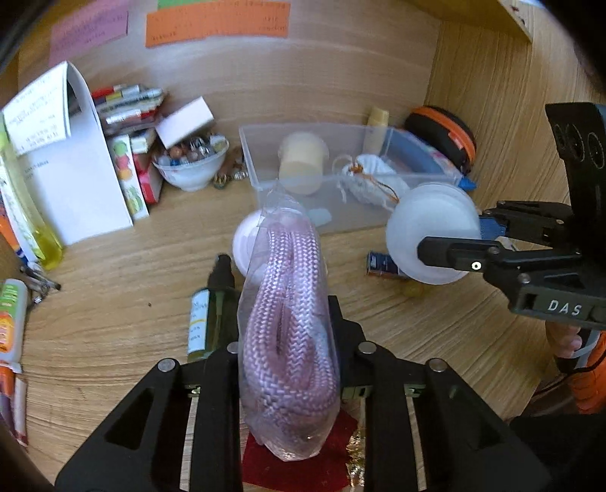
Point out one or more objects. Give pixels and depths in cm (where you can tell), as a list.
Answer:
- green spray bottle [208,318]: 12.8 cm
- white folder [76,181]
- red cloth [303,465]

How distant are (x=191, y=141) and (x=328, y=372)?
29.0cm

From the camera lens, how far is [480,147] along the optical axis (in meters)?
0.306

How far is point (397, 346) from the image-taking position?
166 mm

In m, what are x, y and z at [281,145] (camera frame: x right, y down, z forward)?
(-0.028, -0.131, 0.285)

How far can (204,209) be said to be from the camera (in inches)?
10.41

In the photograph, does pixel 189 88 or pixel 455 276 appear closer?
pixel 455 276

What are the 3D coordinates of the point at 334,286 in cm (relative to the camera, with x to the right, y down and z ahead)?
(2.8, 3.6, 20.5)

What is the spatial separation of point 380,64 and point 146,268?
475mm

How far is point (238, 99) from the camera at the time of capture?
29.2cm

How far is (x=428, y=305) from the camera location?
0.195m

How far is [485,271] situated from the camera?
9.4cm

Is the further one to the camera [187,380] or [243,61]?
[243,61]

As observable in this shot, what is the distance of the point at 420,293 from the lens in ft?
0.661

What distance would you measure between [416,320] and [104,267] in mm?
321

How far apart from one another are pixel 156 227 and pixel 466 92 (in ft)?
1.805

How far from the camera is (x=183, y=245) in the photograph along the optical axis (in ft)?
0.725

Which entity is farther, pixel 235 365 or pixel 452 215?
pixel 452 215
